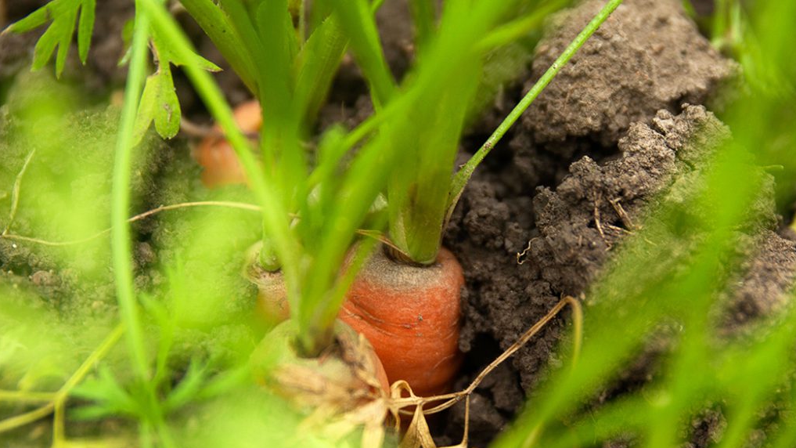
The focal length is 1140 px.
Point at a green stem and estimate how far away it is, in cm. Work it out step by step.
Position in the image: (124, 199)
Endpoints: (135, 373), (138, 13)
Apparent size = sqrt((138 - 135)**2 + (373 - 13)**2) = 360 px
Physical size ~ 7.9 cm
Distance from the camera = focal length * physical size / apparent size = 1140 * 7.9 / 360 = 25.0 cm
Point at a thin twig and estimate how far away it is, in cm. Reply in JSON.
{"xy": [133, 218], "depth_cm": 30.1}
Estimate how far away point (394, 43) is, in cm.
36.6
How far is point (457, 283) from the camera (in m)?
0.317
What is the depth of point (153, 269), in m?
0.309
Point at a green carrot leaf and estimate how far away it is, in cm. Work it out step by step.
Position in the image: (163, 93)
Endpoints: (136, 144), (177, 52)
Apparent size = sqrt((177 - 136)**2 + (144 - 52)**2) = 101 px
Physical size ~ 2.6 cm
Distance from the camera = focal length * physical size / apparent size = 1140 * 2.6 / 101 = 29.3 cm
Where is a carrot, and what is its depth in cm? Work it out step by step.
Position in the image: (411, 317)
Endpoints: (383, 252), (441, 392)
Apparent size = sqrt((441 - 383)**2 + (392 - 252)**2) = 152 px
Physical size ~ 4.2 cm
Distance from the camera = focal length * physical size / apparent size = 1140 * 4.2 / 152 = 31.5 cm
